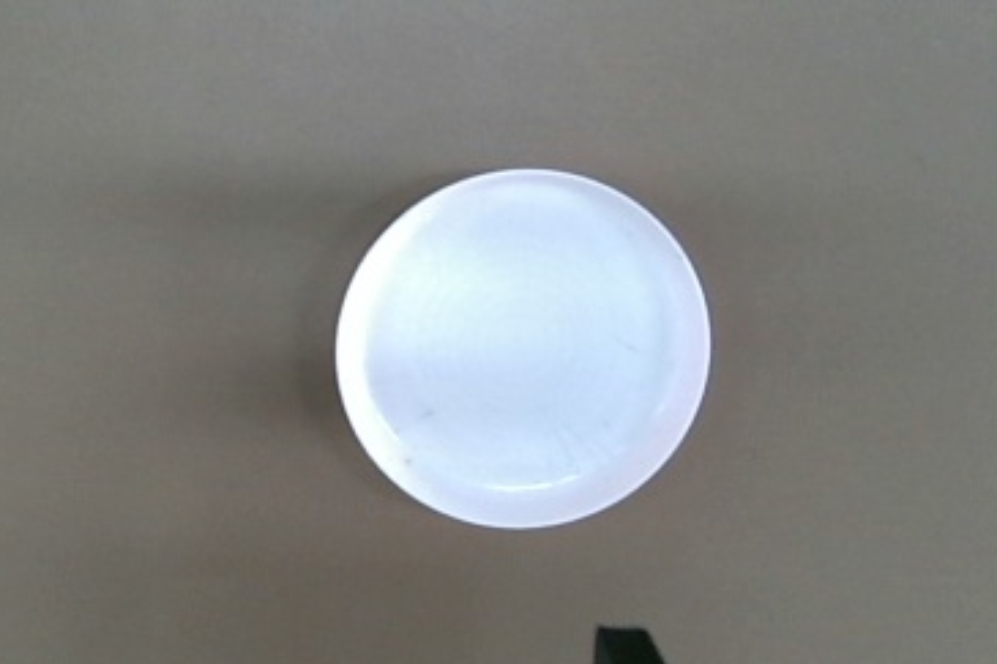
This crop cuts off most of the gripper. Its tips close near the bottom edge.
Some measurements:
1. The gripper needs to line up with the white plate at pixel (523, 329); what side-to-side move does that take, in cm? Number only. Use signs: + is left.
-9.6
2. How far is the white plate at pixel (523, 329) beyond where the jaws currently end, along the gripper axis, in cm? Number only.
37.5
